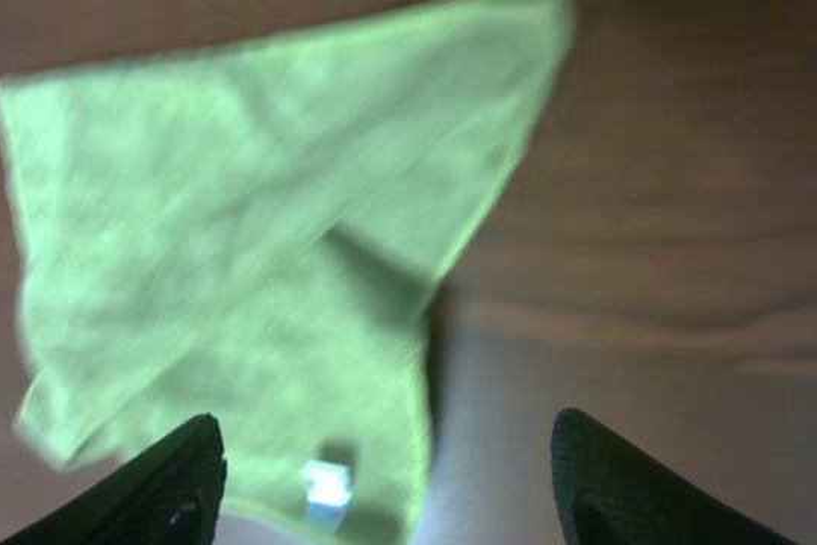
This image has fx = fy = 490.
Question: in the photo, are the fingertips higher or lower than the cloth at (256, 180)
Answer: lower

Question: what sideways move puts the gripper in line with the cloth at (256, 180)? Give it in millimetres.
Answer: 59 left

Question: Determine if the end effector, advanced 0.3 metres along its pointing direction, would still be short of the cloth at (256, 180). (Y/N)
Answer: N

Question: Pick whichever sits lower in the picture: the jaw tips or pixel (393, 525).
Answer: pixel (393, 525)

